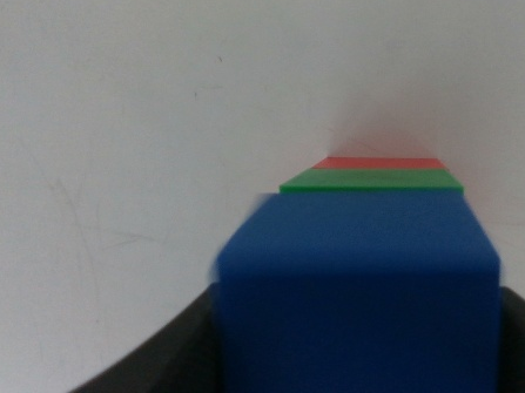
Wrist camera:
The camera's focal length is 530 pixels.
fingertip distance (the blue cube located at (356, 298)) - 2.4 centimeters
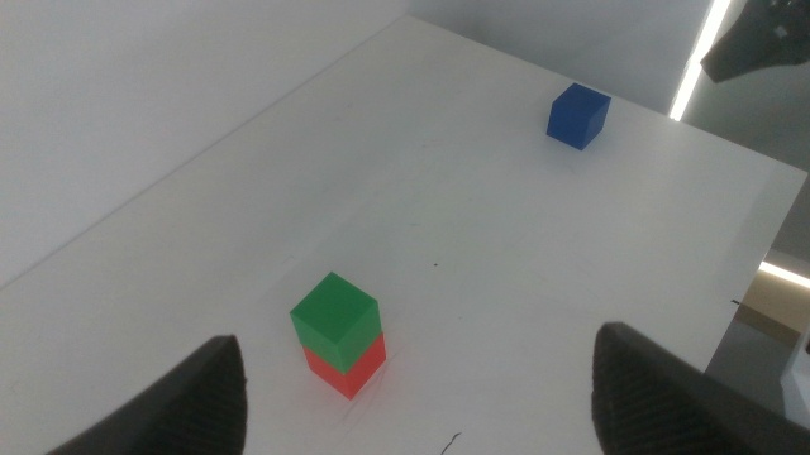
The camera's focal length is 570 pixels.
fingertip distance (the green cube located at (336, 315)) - 32.3 centimeters
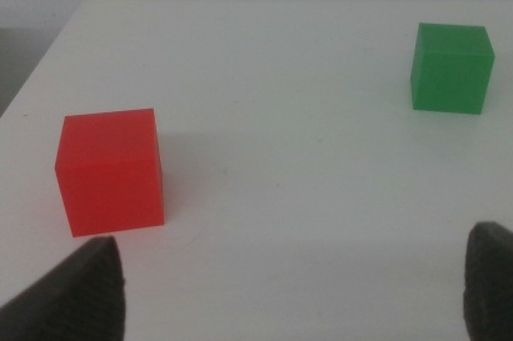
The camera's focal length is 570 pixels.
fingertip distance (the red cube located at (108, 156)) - 21.2 centimeters
